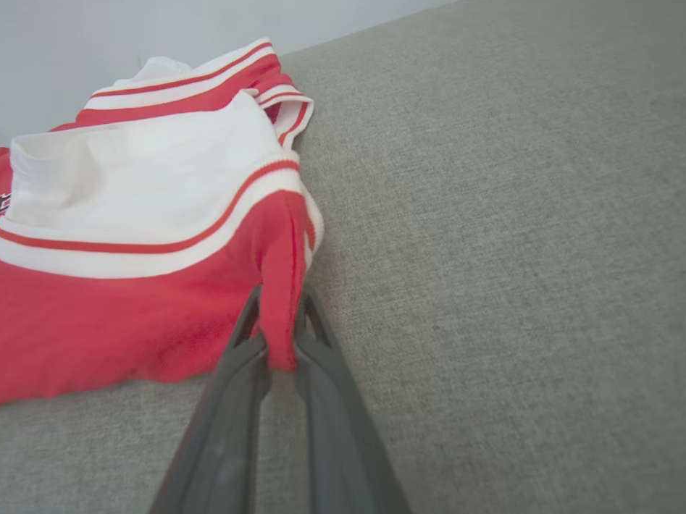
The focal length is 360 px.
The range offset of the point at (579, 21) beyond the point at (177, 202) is 82 millimetres.
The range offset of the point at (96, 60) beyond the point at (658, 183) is 282 millimetres.
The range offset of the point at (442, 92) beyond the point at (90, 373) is 87 millimetres.
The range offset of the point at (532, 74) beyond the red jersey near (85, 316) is 74 millimetres.
